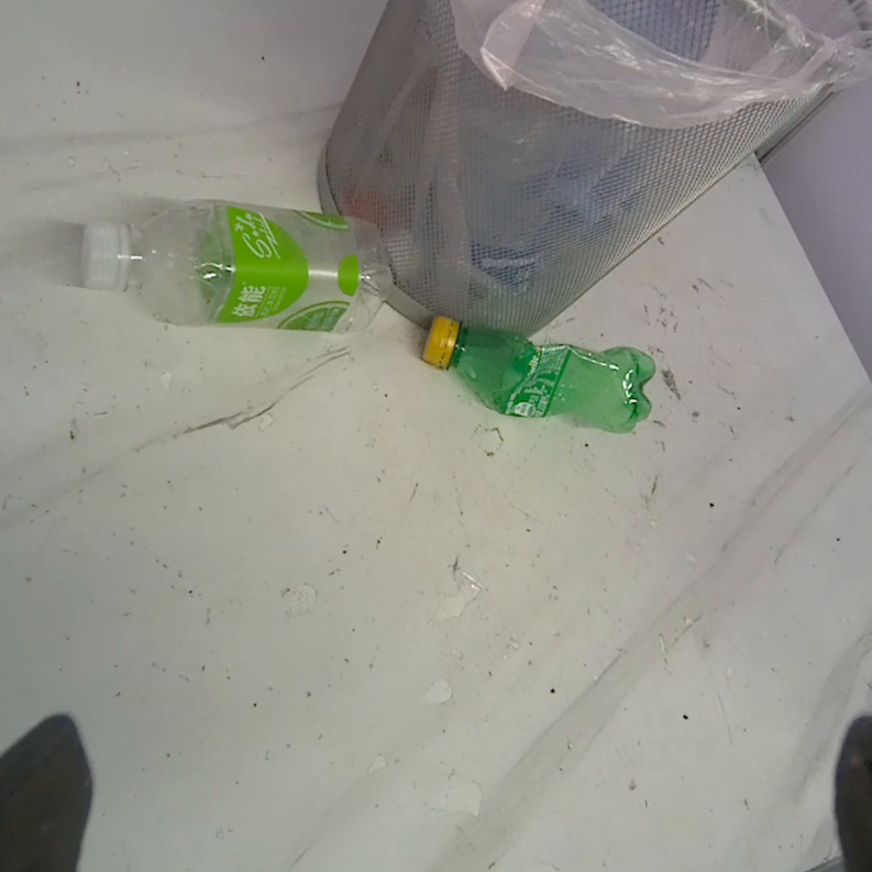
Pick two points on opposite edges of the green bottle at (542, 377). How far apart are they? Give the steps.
True size ≈ 14.7 cm
Edges: (424, 358), (644, 394)
Size in the image = √((644 - 424)² + (394 - 358)²) = 223 px
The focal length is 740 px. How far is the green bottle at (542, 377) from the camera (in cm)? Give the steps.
Depth = focal length · true size / size in the image = 740 · 14.7 / 223 = 48.8 cm
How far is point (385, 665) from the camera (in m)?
0.380
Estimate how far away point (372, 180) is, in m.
0.470
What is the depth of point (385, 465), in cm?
44.2
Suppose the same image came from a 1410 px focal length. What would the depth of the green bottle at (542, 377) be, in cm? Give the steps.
Depth = focal length · true size / size in the image = 1410 · 14.7 / 223 = 92.9 cm
